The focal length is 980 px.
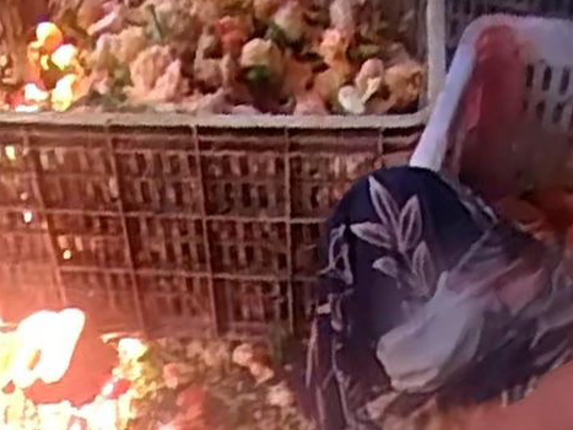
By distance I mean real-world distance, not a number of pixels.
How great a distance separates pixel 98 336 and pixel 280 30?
389 millimetres

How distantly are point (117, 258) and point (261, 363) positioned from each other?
18.8 cm

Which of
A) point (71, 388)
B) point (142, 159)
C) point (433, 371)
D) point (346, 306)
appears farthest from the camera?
point (71, 388)

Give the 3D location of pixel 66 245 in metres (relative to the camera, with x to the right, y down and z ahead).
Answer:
(-0.229, 0.031, 1.003)

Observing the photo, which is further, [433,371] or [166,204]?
[166,204]

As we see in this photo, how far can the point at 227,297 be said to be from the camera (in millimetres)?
1035

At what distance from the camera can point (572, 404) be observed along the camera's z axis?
0.417m

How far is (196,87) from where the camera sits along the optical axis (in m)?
0.983

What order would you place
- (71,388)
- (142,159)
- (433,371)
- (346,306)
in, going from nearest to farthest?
(433,371) < (346,306) < (142,159) < (71,388)

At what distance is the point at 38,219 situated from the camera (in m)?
0.988

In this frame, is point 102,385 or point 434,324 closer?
point 434,324

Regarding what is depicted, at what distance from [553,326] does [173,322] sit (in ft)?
1.826

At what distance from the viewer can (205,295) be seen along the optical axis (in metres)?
1.034

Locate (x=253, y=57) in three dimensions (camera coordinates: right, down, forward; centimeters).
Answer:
(-3.6, -16.7, 105.3)

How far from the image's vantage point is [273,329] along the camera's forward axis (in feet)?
3.431

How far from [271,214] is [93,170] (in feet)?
0.584

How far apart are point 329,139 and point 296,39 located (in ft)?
0.860

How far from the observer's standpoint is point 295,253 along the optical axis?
38.87 inches

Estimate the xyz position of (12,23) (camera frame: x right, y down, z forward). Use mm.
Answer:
(-345, -242, 1220)

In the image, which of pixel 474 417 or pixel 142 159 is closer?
pixel 474 417

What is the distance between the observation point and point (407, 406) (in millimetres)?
585

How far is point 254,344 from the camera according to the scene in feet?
3.408

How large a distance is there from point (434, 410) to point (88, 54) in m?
0.671
